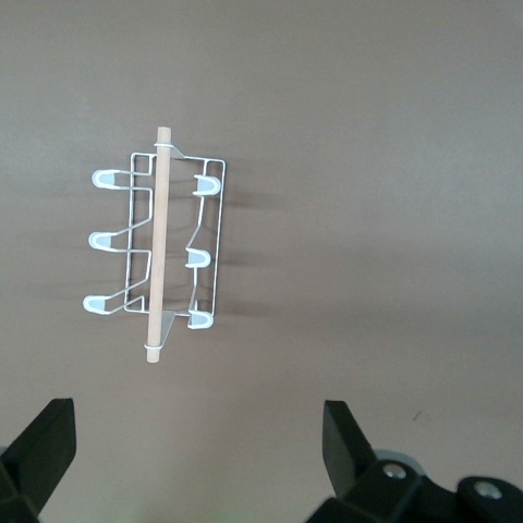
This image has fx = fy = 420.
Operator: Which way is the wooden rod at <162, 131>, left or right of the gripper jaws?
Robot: left
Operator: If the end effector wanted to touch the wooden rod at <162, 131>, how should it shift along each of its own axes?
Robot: left: 5.4 cm / up: 17.5 cm / forward: 28.0 cm
